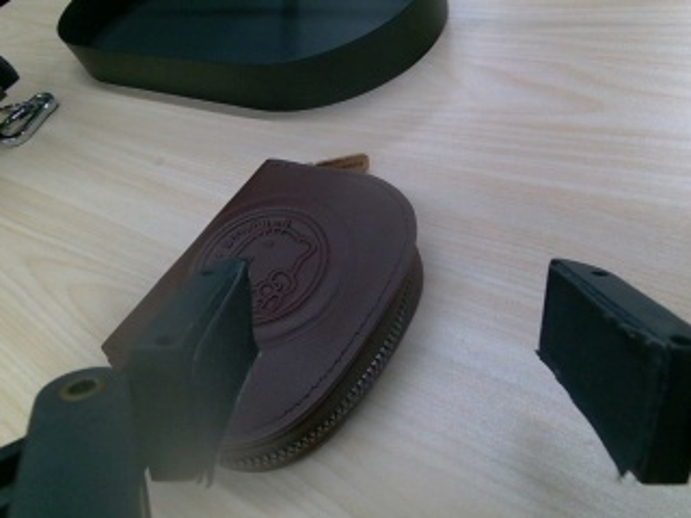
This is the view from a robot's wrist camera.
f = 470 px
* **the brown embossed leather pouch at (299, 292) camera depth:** 15.2 cm.
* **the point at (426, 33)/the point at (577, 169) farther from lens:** The point at (426, 33).
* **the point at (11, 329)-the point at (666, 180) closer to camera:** The point at (666, 180).
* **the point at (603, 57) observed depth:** 21.5 cm.
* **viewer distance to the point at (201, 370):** 7.2 cm.
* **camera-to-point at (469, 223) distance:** 18.2 cm.
